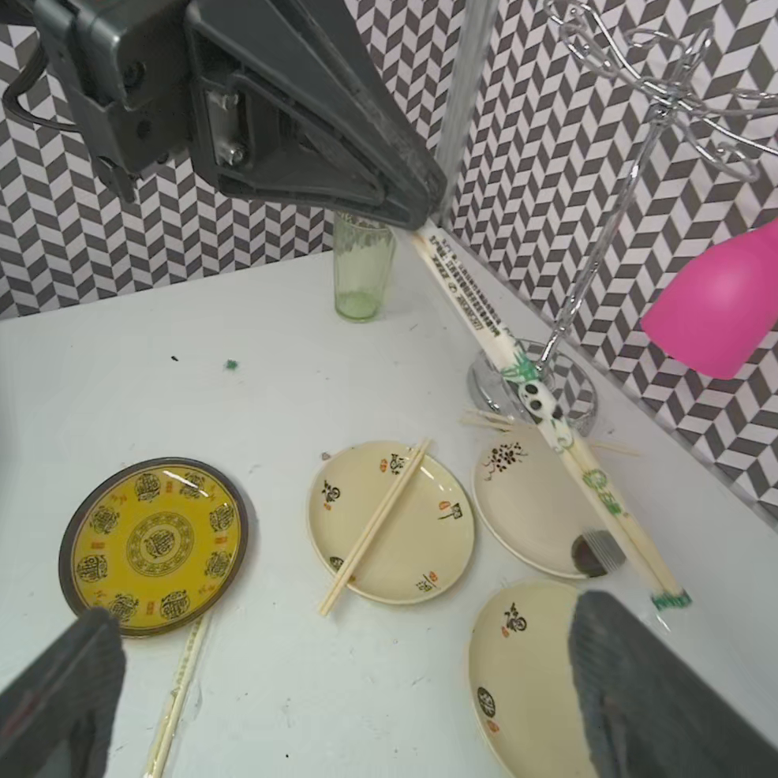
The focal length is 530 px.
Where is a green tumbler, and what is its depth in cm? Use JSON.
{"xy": [364, 273], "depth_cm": 65.0}
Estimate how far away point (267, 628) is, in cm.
42.0
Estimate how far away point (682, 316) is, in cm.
43.0
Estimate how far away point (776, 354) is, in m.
0.493
